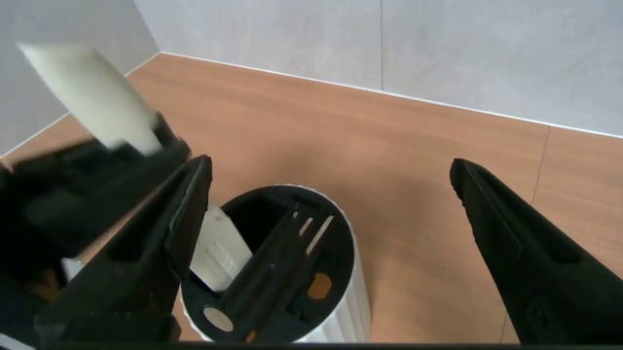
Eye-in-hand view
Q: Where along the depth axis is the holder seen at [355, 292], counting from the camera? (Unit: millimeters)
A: About 268 mm from the camera.
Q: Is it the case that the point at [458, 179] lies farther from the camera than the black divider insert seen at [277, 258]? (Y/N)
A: N.
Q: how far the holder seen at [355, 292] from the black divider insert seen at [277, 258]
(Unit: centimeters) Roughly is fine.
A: Straight line: 7 cm.
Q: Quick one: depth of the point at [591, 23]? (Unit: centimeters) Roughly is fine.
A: Estimated at 41 cm.
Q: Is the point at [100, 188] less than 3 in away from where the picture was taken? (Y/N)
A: N.
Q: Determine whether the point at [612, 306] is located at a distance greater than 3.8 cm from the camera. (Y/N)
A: Y.
